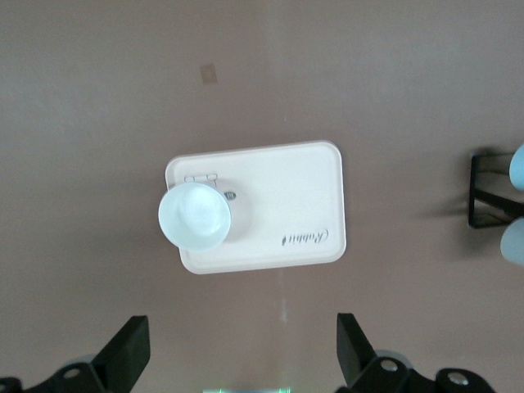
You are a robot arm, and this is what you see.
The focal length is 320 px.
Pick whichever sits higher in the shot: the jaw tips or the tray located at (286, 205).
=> the tray located at (286, 205)
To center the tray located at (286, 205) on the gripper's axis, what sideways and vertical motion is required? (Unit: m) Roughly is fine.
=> right by 0.05, then up by 0.02
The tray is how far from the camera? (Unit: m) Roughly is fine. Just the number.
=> 0.57
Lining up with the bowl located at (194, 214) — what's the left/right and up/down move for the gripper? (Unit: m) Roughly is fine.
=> left by 0.11, then up by 0.00
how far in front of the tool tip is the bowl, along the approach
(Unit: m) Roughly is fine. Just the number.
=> 0.40
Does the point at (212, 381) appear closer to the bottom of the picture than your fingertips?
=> yes
